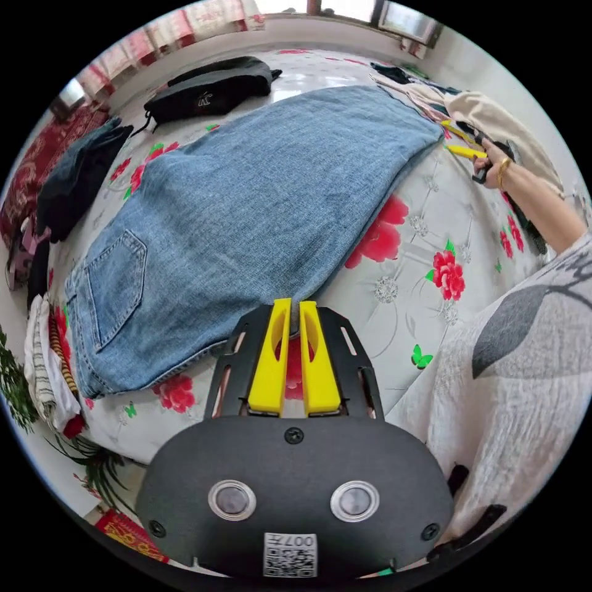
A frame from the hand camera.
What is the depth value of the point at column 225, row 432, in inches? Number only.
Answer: 1.8
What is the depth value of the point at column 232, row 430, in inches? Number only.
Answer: 1.8
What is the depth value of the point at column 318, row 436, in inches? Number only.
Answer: 1.8
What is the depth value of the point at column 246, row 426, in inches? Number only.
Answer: 1.9
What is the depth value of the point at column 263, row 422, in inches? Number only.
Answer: 1.9
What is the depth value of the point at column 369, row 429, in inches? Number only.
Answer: 1.8
